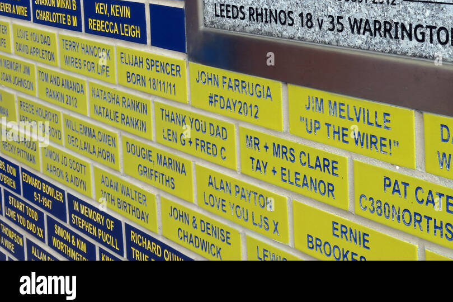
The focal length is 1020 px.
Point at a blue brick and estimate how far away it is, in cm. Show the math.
Location: (168, 27)
Opposite edges: (160, 5), (180, 52)
Span in pixels = sqrt((180 - 160)^2 + (52 - 5)^2) = 51 px
True span: about 7.1 cm
Depth = focal length * true span / span in pixels = 1020 * 7.1 / 51 = 142.0 cm
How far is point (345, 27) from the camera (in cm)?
117.0
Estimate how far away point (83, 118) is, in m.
1.602
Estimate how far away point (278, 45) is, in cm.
123.9
